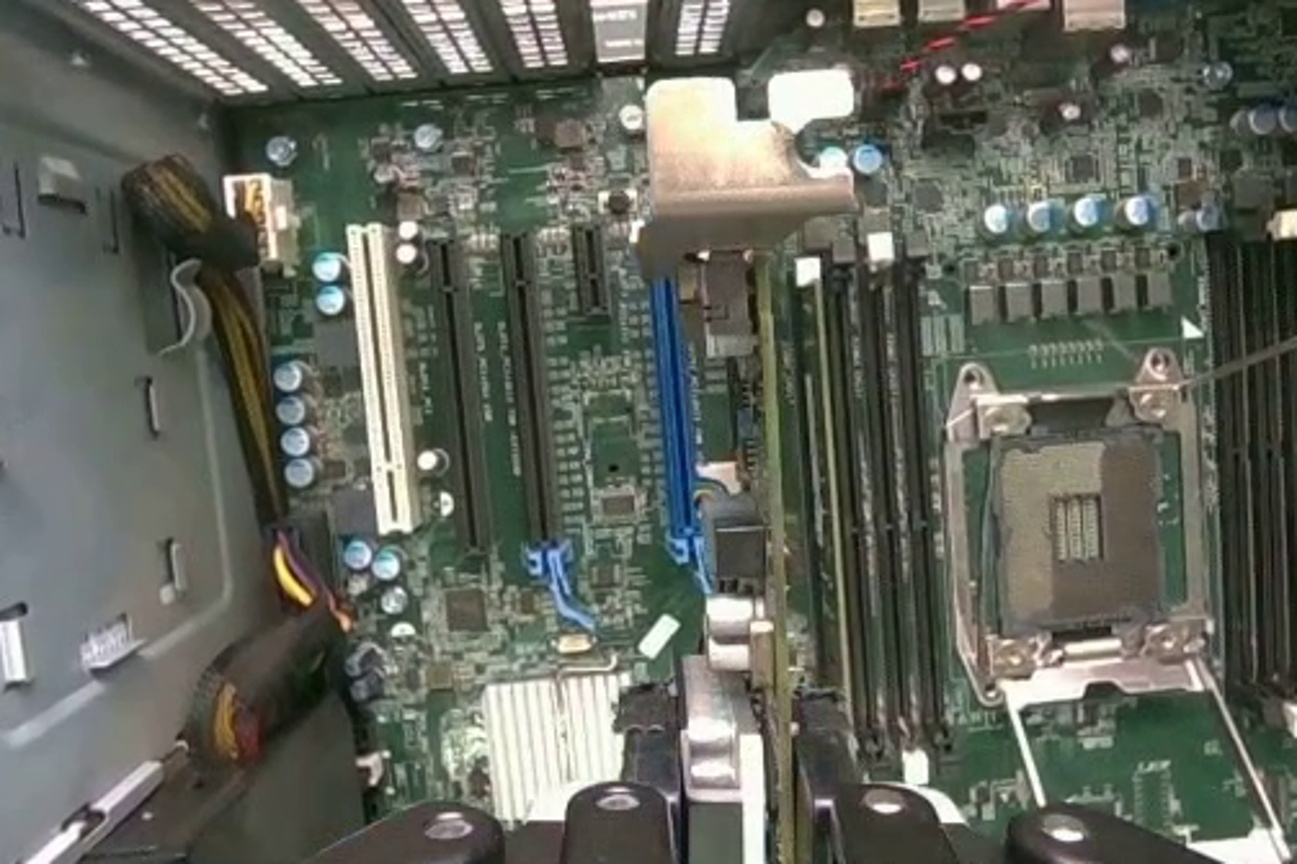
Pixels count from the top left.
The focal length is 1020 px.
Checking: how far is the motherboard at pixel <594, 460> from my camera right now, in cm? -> 29.6 cm
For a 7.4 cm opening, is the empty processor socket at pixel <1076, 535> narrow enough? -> yep
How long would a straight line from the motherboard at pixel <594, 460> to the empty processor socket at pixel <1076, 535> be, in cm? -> 14.5 cm
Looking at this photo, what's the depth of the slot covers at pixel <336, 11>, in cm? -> 21.8 cm
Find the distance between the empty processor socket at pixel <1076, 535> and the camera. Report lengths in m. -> 0.301 m
